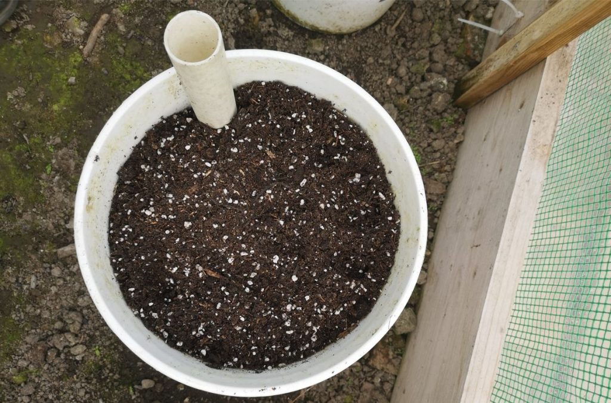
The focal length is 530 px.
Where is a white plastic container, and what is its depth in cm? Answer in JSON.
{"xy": [175, 101], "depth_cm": 49.4}
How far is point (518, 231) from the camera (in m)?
0.48
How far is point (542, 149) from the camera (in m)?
0.48
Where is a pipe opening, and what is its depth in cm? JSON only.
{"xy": [193, 36], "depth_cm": 42.5}
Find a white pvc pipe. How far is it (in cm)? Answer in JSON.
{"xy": [201, 65], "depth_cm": 39.7}
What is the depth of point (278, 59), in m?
0.48
